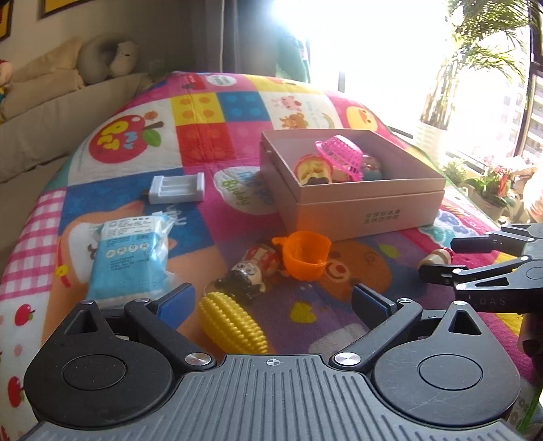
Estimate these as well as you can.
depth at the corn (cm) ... 15.6
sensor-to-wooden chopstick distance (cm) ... Not found
